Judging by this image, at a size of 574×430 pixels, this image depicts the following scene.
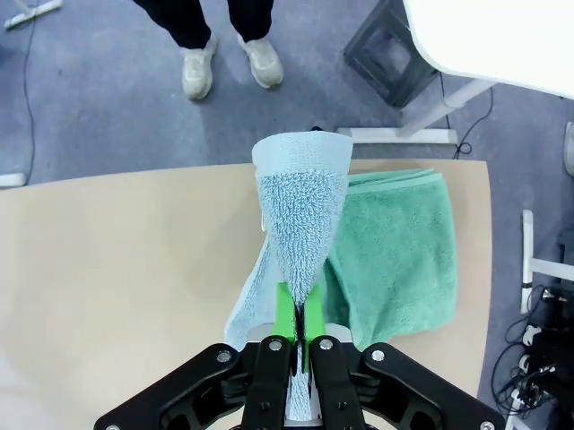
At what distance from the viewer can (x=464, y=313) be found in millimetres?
352

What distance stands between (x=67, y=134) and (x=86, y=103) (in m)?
0.168

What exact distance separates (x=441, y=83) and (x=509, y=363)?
1.436m

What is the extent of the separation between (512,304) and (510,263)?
0.677ft

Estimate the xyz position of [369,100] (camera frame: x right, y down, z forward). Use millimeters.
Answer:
(330, -494, 1240)

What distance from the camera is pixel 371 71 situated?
116.4 cm

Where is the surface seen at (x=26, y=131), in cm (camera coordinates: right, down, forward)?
(-132.1, -45.4, 120.4)

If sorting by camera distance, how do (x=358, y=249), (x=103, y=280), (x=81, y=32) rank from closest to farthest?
1. (x=358, y=249)
2. (x=103, y=280)
3. (x=81, y=32)

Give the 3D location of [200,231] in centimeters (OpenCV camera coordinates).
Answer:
(-9.6, 1.1, 34.4)

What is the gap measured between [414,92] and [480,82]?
50.4 centimetres

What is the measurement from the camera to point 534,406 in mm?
1201

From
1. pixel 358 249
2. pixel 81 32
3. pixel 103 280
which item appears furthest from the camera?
pixel 81 32

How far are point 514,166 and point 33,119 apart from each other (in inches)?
93.49

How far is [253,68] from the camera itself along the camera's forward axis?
3.857 feet

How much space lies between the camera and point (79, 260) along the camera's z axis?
0.340 meters

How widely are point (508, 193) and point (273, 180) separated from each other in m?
1.551

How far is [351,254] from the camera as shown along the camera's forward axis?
315 mm

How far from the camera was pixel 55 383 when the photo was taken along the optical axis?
33.9cm

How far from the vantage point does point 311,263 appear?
14.0cm

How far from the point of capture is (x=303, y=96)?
4.046 feet

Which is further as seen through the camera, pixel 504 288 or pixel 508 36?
pixel 504 288

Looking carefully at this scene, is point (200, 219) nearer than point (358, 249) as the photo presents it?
No

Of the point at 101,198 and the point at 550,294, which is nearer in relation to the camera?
the point at 101,198
